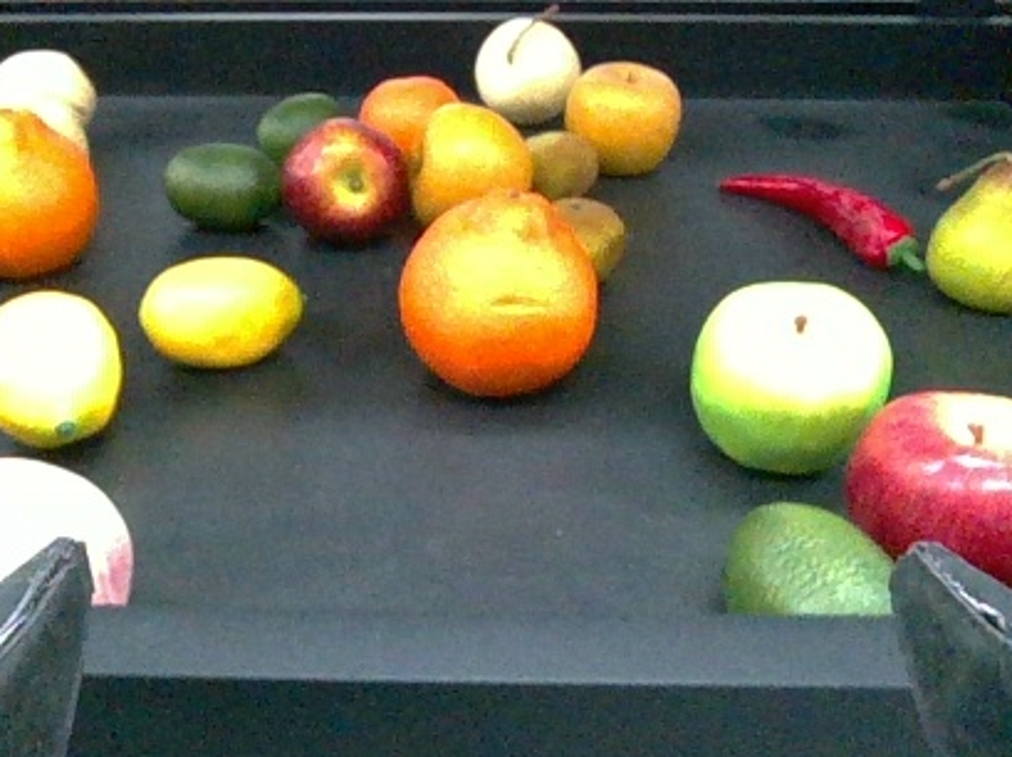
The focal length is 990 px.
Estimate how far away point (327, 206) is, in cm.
62.3
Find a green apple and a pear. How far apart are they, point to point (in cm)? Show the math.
Green apple: at (790, 369), depth ≈ 40.8 cm
Pear: at (998, 236), depth ≈ 55.0 cm
Offset across the image ≈ 18.9 cm
Depth offset = 55.0 − 40.8 = 14.2 cm
Straight-line distance = √(offset across the image² + depth offset²) = √(18.9² + 14.2²) = 23.6 cm
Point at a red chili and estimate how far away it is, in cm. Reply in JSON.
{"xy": [825, 211], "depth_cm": 66.5}
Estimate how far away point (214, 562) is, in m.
0.394
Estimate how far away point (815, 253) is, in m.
0.634
